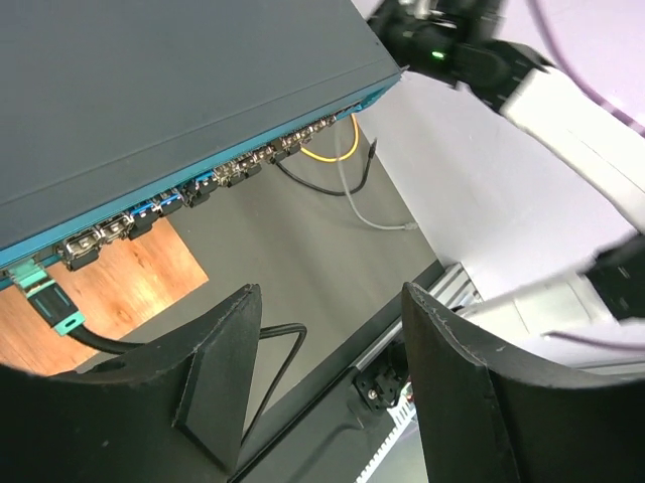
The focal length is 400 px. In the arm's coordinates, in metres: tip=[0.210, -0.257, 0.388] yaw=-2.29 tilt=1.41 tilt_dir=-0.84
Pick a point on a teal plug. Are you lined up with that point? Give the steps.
Teal plug: at (40, 294)
Going straight down, the gripper lands at: (130, 393)
Error right in the image ≈ -0.091 m
Error up in the image ≈ 0.004 m
Image right, in the arm's axes = (cos(yaw), sin(yaw)) = (cos(-2.29), sin(-2.29)) = (-0.659, -0.752)
Image up, in the arm's axes = (-sin(yaw), cos(yaw)) = (0.752, -0.659)
Move = error right × image right + error up × image up = -0.091 × (-0.659, -0.752) + 0.004 × (0.752, -0.659) = (0.063, 0.066) m
Target = tip + move = (0.210, -0.257) + (0.063, 0.066) = (0.273, -0.191) m
Length of the move = √(0.063² + 0.066²) = 0.091 m
Lined up (within 0.02 m)? 0.091 ≥ 0.02, so no
